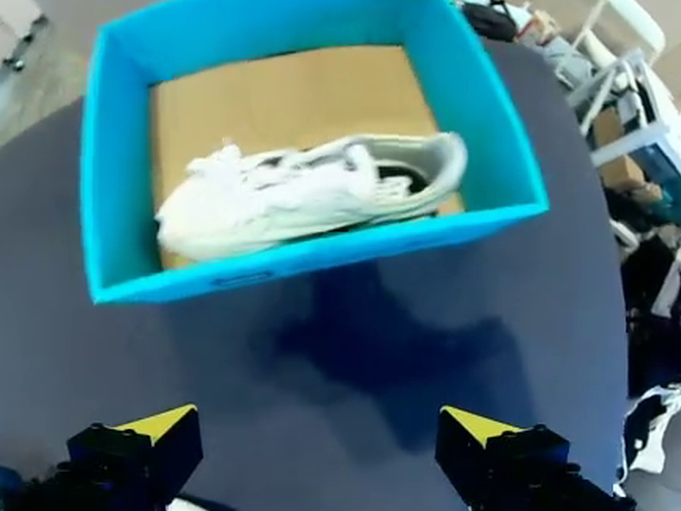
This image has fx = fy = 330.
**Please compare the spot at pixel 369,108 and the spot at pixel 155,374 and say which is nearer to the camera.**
the spot at pixel 155,374

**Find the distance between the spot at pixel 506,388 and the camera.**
approximately 362 millimeters

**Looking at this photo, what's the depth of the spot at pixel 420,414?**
approximately 345 millimeters

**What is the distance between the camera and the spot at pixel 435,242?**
approximately 307 millimeters

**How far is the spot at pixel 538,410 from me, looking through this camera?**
approximately 365 millimeters

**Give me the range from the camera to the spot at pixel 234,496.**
approximately 302 millimeters

